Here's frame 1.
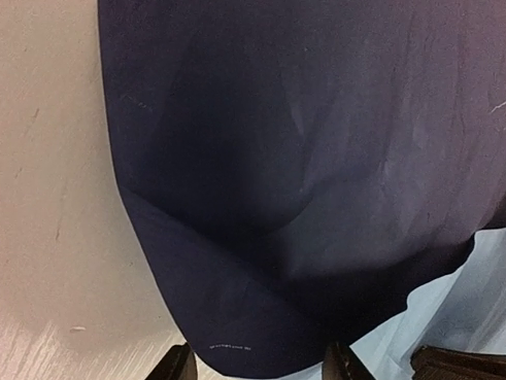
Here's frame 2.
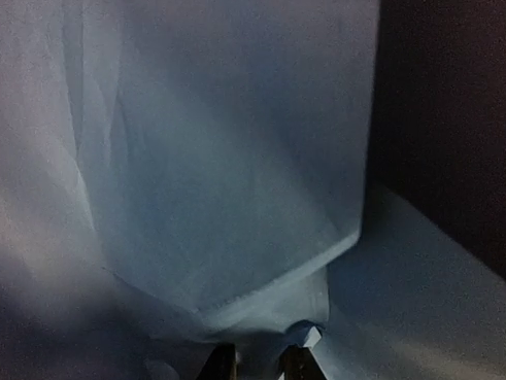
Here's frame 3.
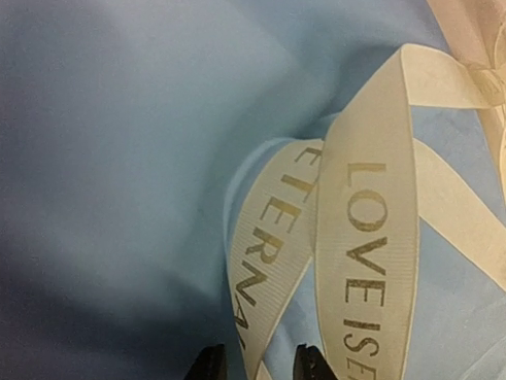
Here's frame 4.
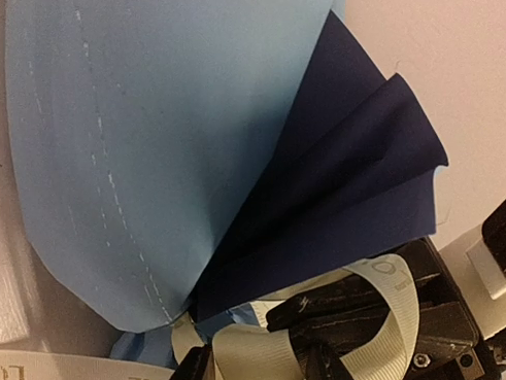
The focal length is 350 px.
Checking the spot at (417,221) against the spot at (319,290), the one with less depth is the spot at (417,221).
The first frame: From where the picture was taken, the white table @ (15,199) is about 3.0 inches away.
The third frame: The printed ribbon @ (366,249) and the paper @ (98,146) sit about 2.7 inches from each other.
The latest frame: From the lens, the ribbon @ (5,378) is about 4.1 inches away.
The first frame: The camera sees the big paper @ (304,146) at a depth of 4.5 inches.
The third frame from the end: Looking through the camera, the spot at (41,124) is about 2.4 inches away.
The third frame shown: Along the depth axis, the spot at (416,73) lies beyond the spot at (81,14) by 1.6 inches.
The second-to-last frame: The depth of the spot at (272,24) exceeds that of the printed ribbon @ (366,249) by 1.0 inches.
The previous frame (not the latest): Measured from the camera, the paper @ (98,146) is 3.2 inches away.
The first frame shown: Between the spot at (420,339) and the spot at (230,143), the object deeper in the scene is the spot at (420,339).
